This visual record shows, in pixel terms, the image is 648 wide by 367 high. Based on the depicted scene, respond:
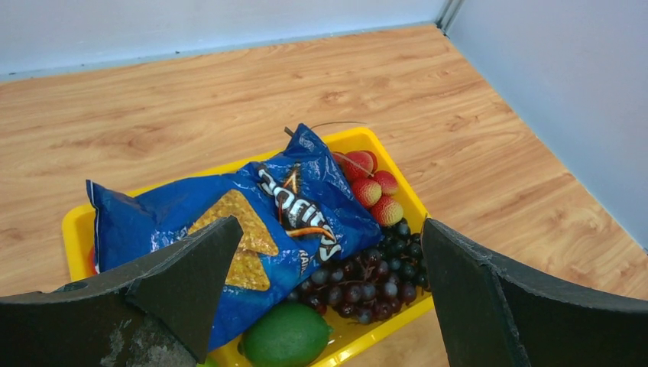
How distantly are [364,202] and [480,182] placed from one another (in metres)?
0.27

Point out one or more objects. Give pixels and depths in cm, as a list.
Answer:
- tray (72, 230): 31.3 cm
- blue chip bag (256, 218): 30.4 cm
- lime (286, 336): 30.3 cm

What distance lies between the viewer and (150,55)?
547mm

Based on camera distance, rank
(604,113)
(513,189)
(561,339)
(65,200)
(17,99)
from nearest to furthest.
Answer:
(561,339) → (65,200) → (17,99) → (513,189) → (604,113)

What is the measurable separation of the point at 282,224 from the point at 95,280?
0.847 feet

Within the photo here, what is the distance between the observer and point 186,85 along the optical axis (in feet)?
1.70

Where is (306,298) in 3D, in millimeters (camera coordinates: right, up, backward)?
(-25, -118, -347)

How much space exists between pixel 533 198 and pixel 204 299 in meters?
0.59

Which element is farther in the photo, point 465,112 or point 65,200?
point 465,112

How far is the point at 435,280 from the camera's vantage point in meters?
0.13

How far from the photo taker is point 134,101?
481mm

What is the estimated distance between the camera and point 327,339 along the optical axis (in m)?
0.32

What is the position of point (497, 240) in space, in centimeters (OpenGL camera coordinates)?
(25.2, -8.1, -49.4)

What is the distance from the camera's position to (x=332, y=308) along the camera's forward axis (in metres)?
0.37

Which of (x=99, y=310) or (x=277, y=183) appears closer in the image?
(x=99, y=310)

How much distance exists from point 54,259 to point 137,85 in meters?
0.27

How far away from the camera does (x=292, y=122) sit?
0.53 m

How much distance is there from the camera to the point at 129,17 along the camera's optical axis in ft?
1.59
